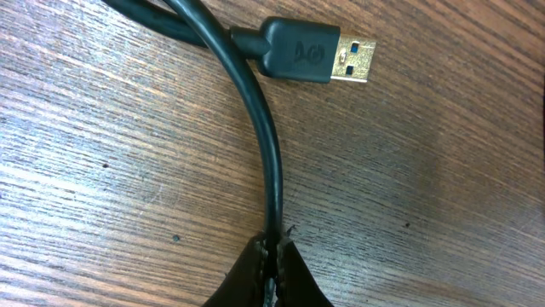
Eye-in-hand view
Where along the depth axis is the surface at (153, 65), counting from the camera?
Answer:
7.6 centimeters from the camera.
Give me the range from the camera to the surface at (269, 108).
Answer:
Approximately 8.4 centimeters.
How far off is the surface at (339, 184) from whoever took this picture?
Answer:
9.6 centimeters.
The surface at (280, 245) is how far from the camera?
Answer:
Roughly 8.7 centimeters from the viewpoint.
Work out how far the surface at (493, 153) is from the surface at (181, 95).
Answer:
Around 11.1 centimeters, point to point.
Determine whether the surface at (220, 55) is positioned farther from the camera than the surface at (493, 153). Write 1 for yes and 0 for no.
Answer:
0
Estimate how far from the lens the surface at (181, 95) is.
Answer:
It's about 7.9 centimeters away.
